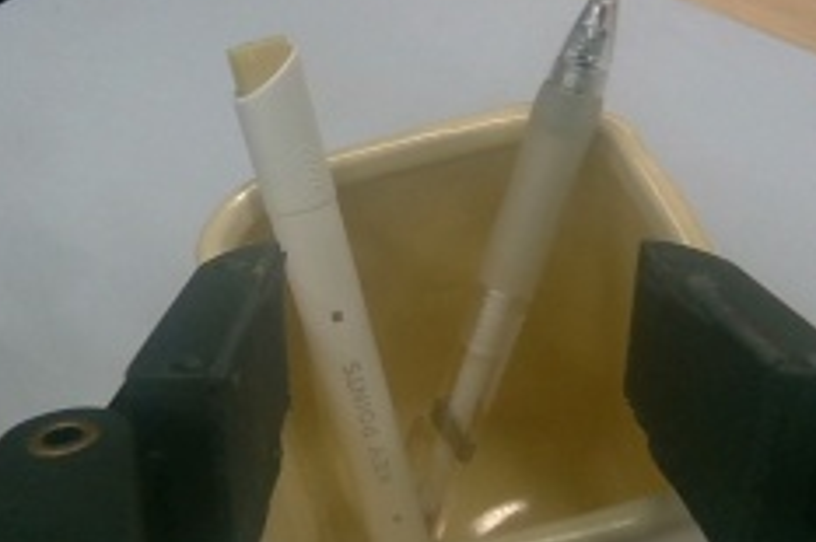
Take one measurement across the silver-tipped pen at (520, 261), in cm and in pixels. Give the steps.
Physical span: about 1.1 cm
Edges: (485, 248), (541, 269)
Span in the image = sqrt((541 - 485)^2 + (269 - 248)^2) = 60 px
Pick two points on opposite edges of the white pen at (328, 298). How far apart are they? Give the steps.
Physical span: about 1.2 cm
Edges: (298, 307), (362, 290)
Span in the image = sqrt((362 - 298)^2 + (307 - 290)^2) = 66 px
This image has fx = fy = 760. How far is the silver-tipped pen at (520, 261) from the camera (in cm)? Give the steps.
Depth = focal length * physical span / span in the image = 760 * 1.1 / 60 = 13.9 cm
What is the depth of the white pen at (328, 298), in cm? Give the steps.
Depth = focal length * physical span / span in the image = 760 * 1.2 / 66 = 13.8 cm
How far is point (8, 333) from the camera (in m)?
0.270
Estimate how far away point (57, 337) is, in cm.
26.7
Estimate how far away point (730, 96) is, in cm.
28.9
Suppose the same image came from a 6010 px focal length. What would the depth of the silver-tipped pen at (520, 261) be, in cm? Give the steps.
Depth = focal length * physical span / span in the image = 6010 * 1.1 / 60 = 110.2 cm
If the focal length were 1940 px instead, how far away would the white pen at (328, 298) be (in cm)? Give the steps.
Depth = focal length * physical span / span in the image = 1940 * 1.2 / 66 = 35.3 cm
